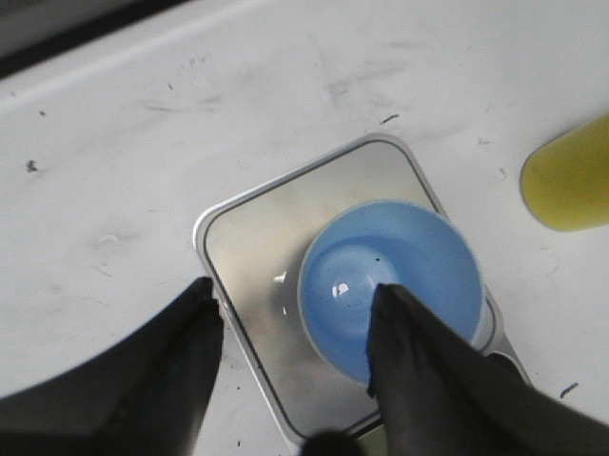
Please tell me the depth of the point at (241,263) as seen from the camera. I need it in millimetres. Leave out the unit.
261
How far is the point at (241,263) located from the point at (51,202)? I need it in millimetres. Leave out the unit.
132
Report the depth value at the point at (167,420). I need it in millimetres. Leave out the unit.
82
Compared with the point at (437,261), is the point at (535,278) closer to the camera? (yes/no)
No
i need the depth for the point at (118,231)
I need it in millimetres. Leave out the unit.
296
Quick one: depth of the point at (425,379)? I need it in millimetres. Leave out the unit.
88
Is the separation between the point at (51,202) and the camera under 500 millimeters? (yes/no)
Yes
